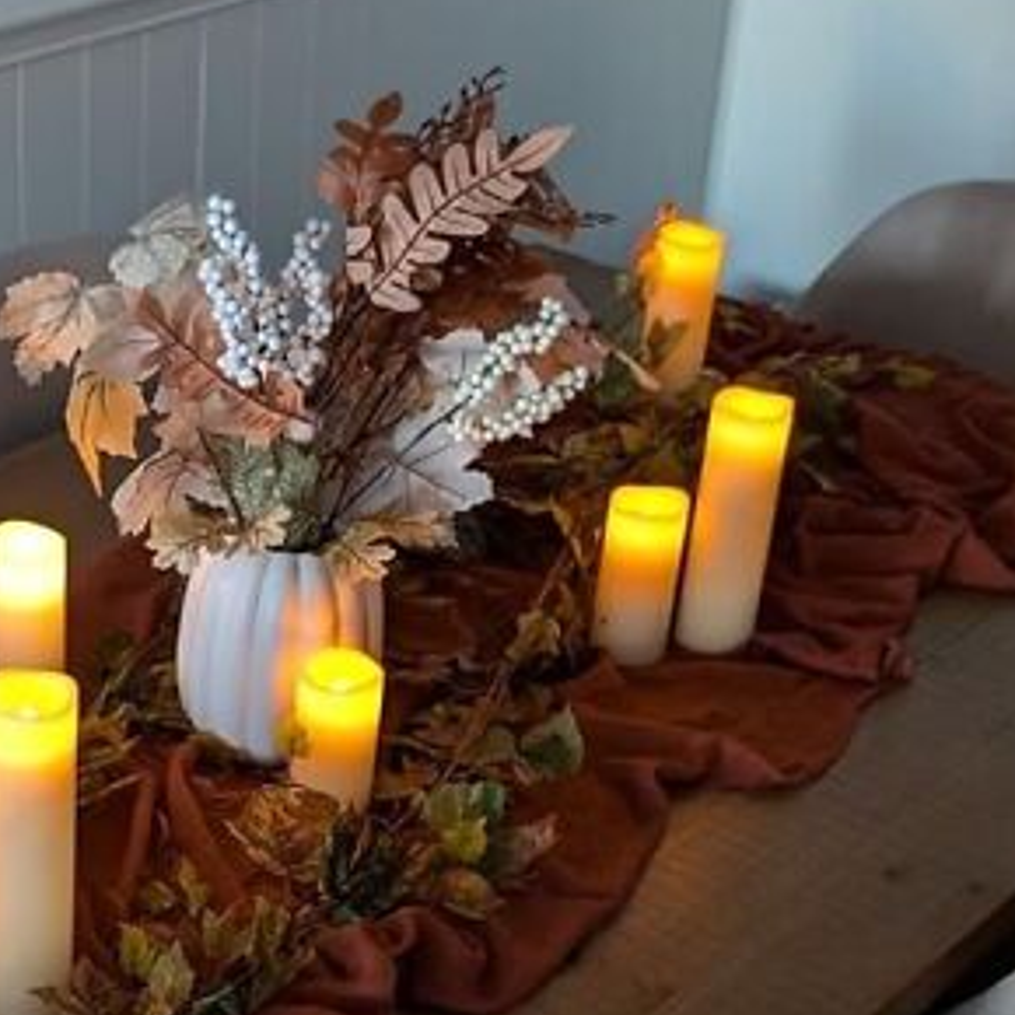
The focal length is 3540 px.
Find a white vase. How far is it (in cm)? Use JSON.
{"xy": [264, 638], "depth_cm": 232.2}
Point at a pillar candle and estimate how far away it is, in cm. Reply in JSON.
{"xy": [26, 845], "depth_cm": 207.3}
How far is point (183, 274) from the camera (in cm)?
222.6
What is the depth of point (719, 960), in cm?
221.0
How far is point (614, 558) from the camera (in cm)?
250.3
